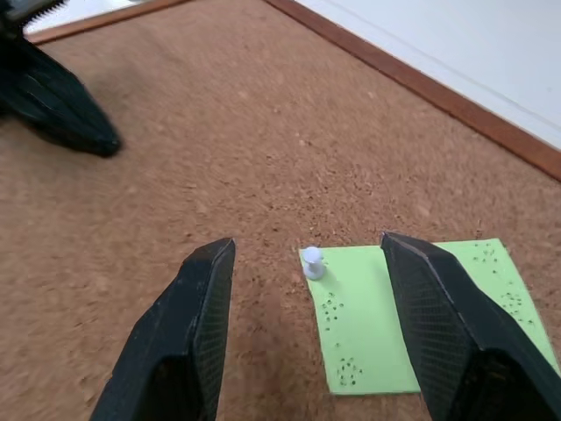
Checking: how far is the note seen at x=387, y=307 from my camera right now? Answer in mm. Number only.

122

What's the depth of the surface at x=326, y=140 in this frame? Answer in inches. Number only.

6.9

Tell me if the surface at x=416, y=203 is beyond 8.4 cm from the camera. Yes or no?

yes

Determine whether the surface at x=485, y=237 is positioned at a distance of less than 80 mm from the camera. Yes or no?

no

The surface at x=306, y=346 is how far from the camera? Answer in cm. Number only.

11.5

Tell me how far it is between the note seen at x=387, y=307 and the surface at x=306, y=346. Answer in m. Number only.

0.032

